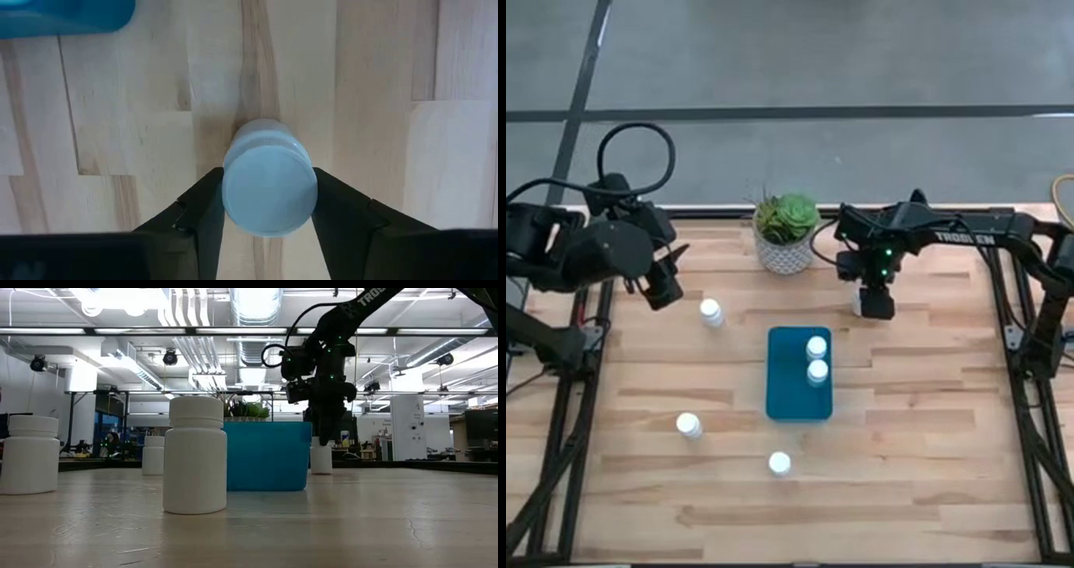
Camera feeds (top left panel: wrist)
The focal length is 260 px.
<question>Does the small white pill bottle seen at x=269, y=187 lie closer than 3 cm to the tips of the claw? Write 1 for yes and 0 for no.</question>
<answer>1</answer>
